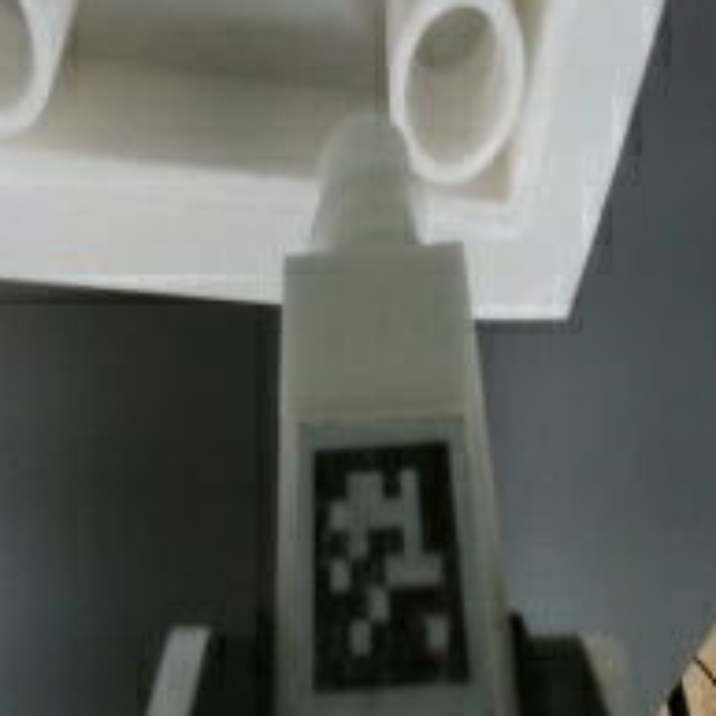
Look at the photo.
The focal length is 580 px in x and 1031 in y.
**I need the actual distance from the surface at (113, 239) to the surface at (335, 79), not the on-screen one. Report lengths in millimetres. Return JSON.**
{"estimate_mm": 69}

**Does the camera see the surface at (287, 9) from a shorter distance than the surface at (636, 198)? Return JSON.**
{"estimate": true}

**Which object lies further away from the lens, the surface at (335, 79) or the surface at (157, 606)? Return JSON.**
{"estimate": "surface at (157, 606)"}

**What's the range from the camera to the surface at (113, 239) in millimetres? Return JSON.**
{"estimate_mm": 163}

**How far is the surface at (588, 358) from me, looking through this camera in millimetres? Return JSON.**
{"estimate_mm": 236}

**Give the depth of the surface at (202, 550) relative to the camera. Report lengths in millimetres. Return JSON.**
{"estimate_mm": 283}

